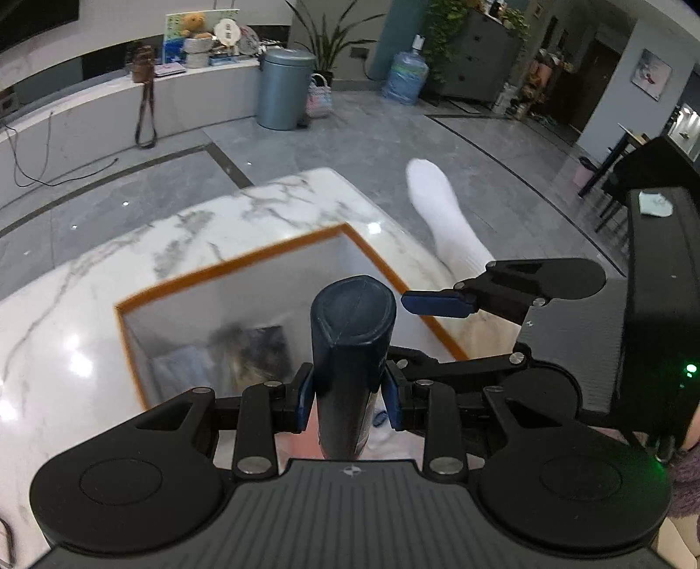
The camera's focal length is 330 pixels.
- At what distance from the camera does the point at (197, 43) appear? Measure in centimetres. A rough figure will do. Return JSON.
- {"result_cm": 108}
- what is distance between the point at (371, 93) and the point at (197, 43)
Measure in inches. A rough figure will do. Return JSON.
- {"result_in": 57}
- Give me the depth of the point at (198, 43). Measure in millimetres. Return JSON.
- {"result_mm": 1079}
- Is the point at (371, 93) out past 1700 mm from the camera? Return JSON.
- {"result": true}
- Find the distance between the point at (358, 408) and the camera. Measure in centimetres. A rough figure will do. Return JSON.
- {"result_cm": 12}
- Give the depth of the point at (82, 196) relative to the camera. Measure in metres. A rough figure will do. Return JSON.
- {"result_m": 0.92}
